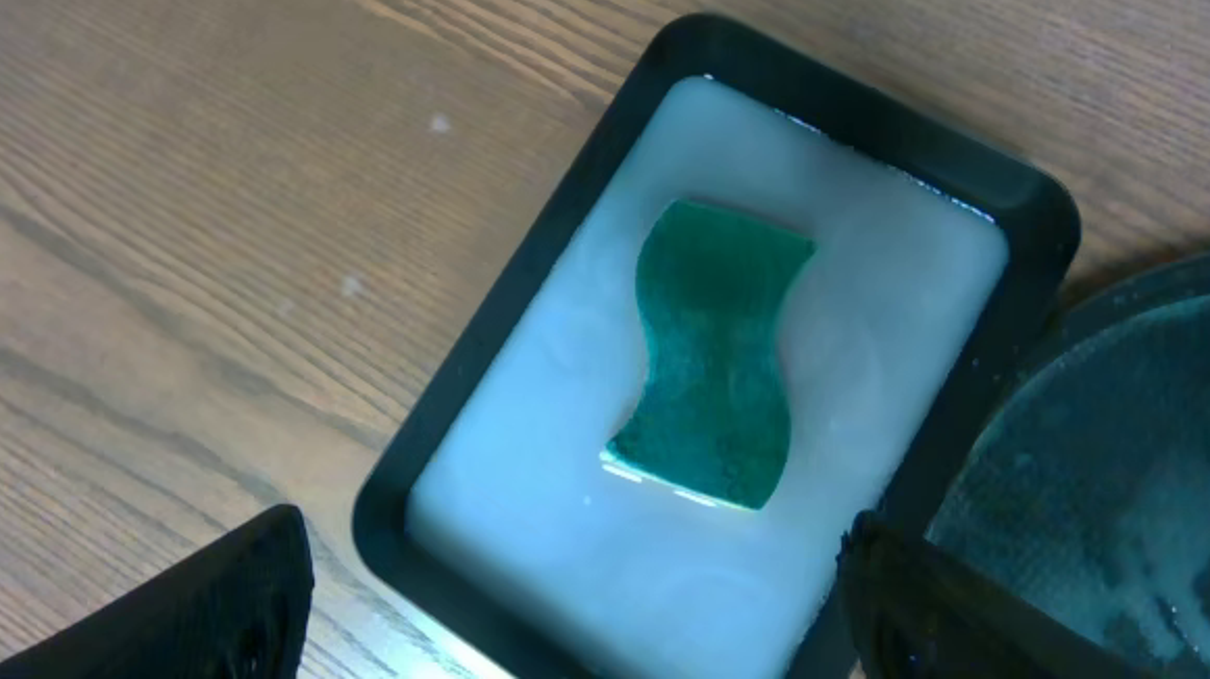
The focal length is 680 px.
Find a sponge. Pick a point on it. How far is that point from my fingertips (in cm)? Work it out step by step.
Where the fingertips would meet: pixel (570, 544), depth ~ 9.5 cm
Sponge: pixel (713, 353), depth ~ 26.9 cm
Ahead = object depth - fingertip depth = 26.9 - 9.5 = 17.4 cm
Right of the fingertips ~ 5.5 cm
Down from the fingertips ~ -1.5 cm
Straight-line distance = sqrt(ahead**2 + right**2 + down**2) = sqrt(17.4**2 + 5.5**2 + (-1.5)**2) = 18.3 cm
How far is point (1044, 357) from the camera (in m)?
0.278
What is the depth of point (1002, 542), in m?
0.270
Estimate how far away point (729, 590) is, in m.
0.276
